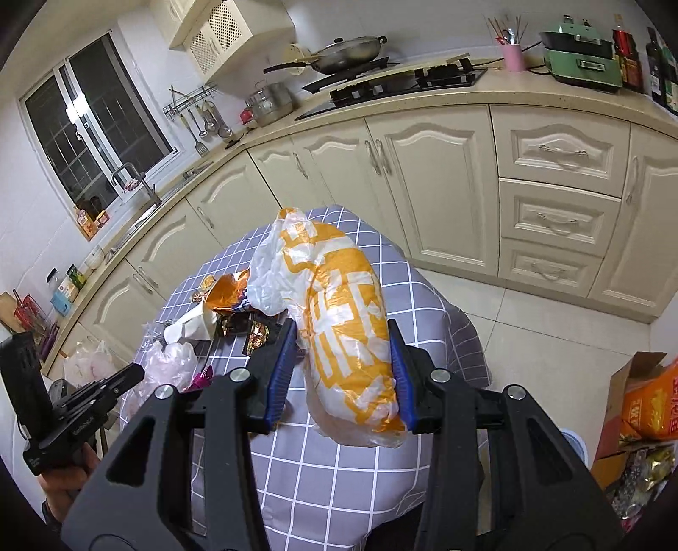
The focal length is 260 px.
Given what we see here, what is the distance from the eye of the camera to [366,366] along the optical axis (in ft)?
0.308

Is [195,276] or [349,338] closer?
[349,338]

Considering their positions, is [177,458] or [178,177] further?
[178,177]

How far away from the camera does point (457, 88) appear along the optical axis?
1.794 ft

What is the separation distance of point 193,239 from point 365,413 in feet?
4.377

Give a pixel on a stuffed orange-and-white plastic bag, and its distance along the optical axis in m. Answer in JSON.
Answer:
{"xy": [339, 313], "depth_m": 0.107}

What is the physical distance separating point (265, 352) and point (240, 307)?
22.0cm

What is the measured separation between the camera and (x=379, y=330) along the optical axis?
10.4 cm

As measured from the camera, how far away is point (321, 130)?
2.960ft

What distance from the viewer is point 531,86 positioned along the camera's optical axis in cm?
41.9

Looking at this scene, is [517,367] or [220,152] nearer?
[517,367]

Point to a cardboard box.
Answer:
(636, 381)

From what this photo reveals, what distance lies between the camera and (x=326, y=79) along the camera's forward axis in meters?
0.857

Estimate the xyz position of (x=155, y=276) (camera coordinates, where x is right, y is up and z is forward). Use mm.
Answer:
(-910, -74, 1046)

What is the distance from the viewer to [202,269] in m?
0.522

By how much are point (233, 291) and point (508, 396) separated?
0.348m

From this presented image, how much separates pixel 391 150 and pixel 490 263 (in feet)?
1.832

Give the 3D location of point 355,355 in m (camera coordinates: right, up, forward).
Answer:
(0.006, -0.036, 0.096)

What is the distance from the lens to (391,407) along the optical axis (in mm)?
88
